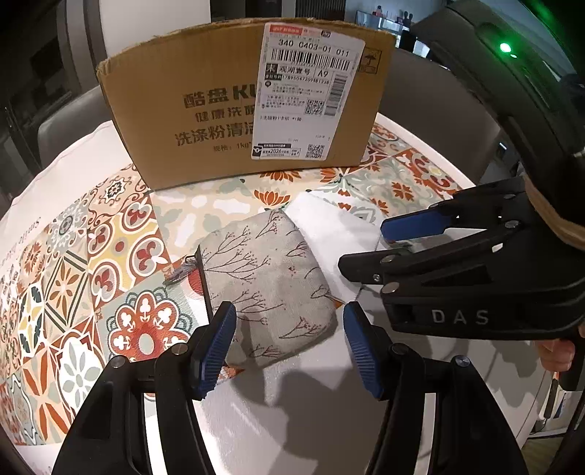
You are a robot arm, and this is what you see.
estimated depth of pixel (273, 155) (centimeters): 19.3
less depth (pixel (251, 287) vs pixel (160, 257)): pixel (251, 287)
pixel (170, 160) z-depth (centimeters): 17.1
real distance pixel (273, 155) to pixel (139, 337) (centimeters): 18.8
